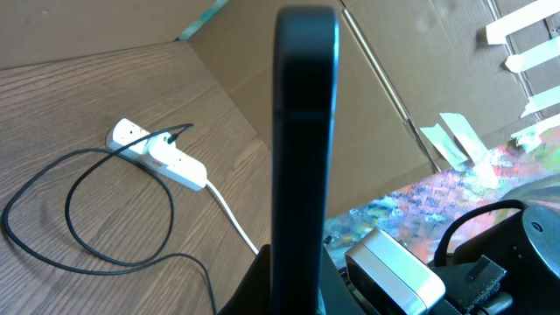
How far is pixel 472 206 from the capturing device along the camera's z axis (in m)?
1.003

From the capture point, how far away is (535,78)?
0.775 meters

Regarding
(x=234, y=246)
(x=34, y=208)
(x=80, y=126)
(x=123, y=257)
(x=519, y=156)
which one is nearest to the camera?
(x=34, y=208)

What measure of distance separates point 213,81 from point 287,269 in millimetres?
932

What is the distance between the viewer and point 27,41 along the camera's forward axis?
1.319 feet

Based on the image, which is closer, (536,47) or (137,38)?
(137,38)

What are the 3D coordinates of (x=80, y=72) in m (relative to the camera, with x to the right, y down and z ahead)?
(-0.367, -0.158, 0.517)

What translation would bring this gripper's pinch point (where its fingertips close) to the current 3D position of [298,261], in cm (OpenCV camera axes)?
(0.5, -1.3, -3.7)

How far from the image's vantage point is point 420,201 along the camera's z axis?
1036mm

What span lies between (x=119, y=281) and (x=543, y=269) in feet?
1.516

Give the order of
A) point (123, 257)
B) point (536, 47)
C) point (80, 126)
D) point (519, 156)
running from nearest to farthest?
point (123, 257) < point (80, 126) < point (536, 47) < point (519, 156)

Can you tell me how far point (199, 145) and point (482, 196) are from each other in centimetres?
96.1

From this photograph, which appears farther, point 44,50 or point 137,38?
point 137,38

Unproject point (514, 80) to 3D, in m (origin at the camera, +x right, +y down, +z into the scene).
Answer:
(0.654, -0.219, 0.788)

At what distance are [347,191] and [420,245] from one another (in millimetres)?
389

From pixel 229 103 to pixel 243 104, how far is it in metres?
0.054

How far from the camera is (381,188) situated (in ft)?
3.318

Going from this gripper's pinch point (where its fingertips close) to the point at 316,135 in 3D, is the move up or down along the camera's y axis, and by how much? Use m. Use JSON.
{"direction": "up", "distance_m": 0.038}

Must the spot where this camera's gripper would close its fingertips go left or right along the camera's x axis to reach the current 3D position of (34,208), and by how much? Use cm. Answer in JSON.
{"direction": "left", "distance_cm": 31.5}

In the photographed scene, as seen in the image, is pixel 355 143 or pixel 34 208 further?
pixel 355 143

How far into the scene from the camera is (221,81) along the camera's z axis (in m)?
0.952

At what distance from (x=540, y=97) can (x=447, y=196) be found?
15.66 inches

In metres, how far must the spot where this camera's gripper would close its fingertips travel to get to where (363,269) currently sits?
0.064

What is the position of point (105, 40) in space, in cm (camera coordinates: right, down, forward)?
(-34.3, -23.0, 55.0)

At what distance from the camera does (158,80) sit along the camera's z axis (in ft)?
2.273

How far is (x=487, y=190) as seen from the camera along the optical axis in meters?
0.966

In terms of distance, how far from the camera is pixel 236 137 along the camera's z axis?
2.853 feet
